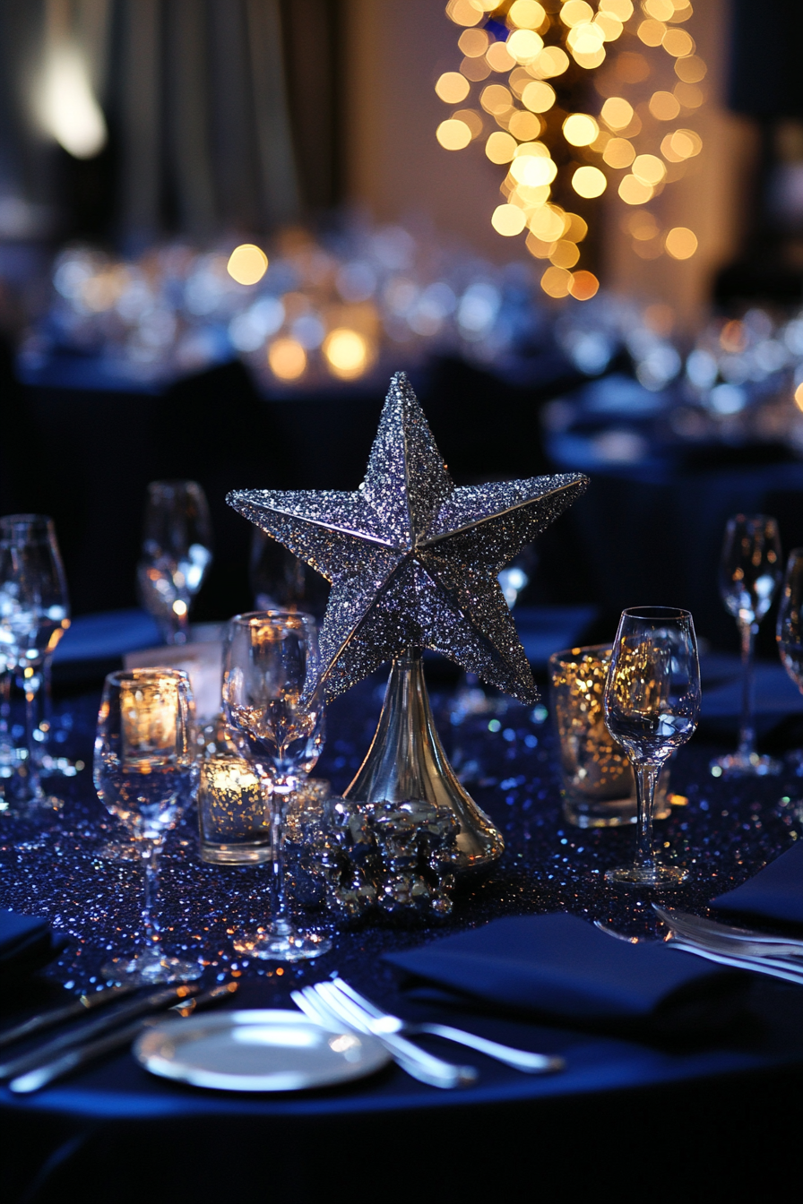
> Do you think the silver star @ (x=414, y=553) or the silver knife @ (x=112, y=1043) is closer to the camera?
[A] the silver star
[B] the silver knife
[B]
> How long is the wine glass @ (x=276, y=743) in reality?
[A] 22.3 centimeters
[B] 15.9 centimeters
[A]
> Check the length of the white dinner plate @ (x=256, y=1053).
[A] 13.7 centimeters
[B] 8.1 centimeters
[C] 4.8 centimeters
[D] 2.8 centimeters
[A]
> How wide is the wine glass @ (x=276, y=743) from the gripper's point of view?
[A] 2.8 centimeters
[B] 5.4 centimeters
[B]
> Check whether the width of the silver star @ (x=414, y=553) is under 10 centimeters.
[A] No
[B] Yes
[A]
